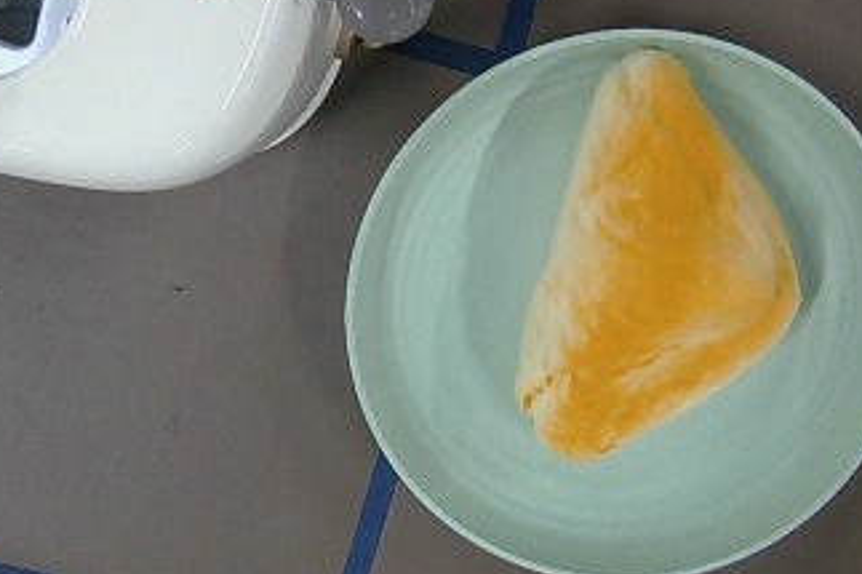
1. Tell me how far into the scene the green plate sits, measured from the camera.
Roughly 44.4 cm
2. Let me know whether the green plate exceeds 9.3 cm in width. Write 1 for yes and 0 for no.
1
